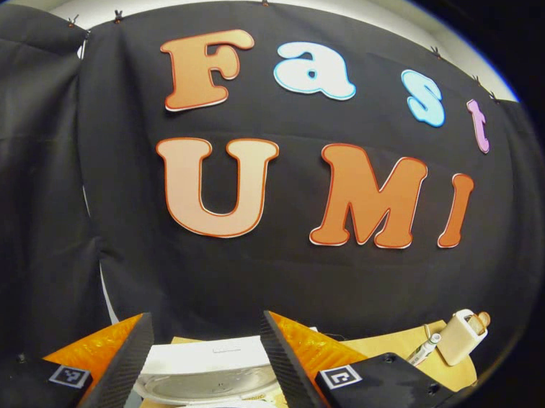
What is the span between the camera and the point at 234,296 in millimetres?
692

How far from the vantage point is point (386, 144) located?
60.3 centimetres

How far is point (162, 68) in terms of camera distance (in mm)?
524

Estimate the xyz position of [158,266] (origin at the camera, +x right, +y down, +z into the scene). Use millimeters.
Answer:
(-389, 251, 705)

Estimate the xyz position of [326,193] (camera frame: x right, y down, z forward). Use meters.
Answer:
(0.149, -0.034, 0.622)

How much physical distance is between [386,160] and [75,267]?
104.2 centimetres

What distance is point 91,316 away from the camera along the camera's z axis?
552mm

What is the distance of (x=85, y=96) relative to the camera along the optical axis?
499 millimetres

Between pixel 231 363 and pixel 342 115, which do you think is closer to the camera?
pixel 231 363

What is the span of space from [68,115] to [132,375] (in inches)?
32.65

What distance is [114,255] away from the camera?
652mm

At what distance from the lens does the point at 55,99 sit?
400 millimetres

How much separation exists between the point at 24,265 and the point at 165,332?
27.11 inches

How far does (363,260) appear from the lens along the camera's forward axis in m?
0.67

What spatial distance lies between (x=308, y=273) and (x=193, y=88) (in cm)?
69.2

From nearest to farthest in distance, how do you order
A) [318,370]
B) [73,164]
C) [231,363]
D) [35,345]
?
[318,370] < [231,363] < [35,345] < [73,164]

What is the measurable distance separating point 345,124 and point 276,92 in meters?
0.21

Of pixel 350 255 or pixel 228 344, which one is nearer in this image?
pixel 228 344

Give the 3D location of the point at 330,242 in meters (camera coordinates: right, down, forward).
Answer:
(0.174, 0.123, 0.652)

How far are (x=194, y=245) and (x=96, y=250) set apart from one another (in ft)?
1.26

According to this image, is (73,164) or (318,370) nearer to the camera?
(318,370)

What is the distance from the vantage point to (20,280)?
277 mm

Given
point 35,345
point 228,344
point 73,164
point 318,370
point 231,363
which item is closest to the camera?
point 318,370
